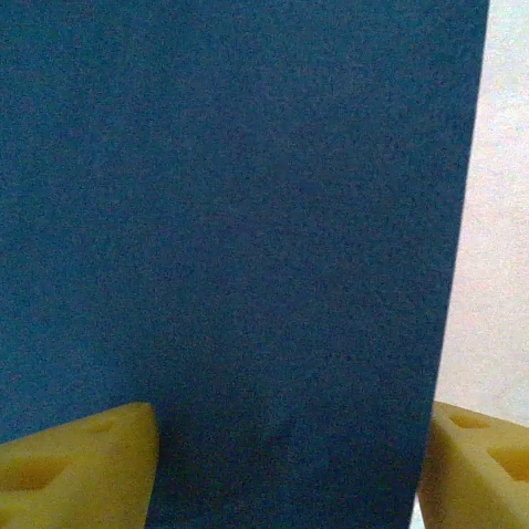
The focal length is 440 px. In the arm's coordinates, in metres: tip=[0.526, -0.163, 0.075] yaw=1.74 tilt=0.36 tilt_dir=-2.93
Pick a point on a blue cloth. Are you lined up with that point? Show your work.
Blue cloth: at (192, 201)
Where the gripper would land: (282, 424)
Error right in the image ≈ -0.019 m
Error up in the image ≈ 0.049 m
Image right, in the arm's axes = (cos(yaw), sin(yaw)) = (cos(1.74), sin(1.74)) = (-0.168, 0.986)
Image up, in the arm's axes = (-sin(yaw), cos(yaw)) = (-0.986, -0.168)
Move = error right × image right + error up × image up = -0.019 × (-0.168, 0.986) + 0.049 × (-0.986, -0.168) = (-0.045, -0.027) m
Goal = tip + move = (0.526, -0.163) + (-0.045, -0.027) = (0.481, -0.190) m
Distance to move = √((-0.045)² + (-0.027)²) = 0.052 m
Lined up (within 0.02 m)? 0.052 ≥ 0.02, so no
